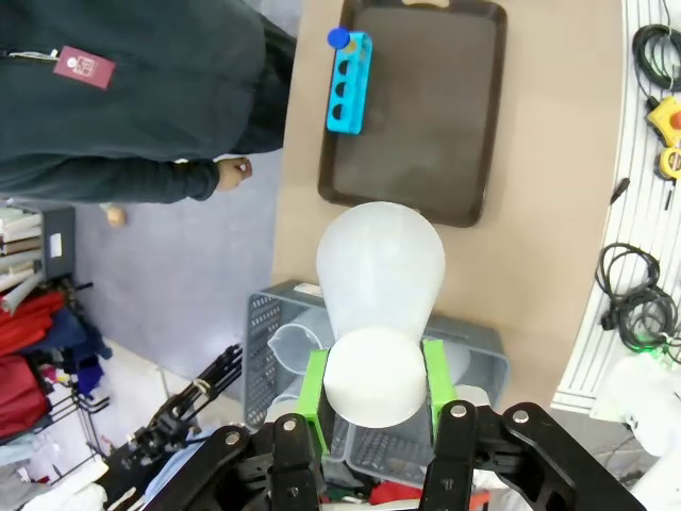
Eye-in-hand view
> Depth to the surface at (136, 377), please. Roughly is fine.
The photo places the surface at (136, 377) at a depth of 8 ft.
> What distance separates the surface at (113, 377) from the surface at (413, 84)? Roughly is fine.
The real-world distance between the surface at (113, 377) and the surface at (413, 84) is approximately 10 ft.
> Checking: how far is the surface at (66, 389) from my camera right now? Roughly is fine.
The camera is separated from the surface at (66, 389) by 9 ft.
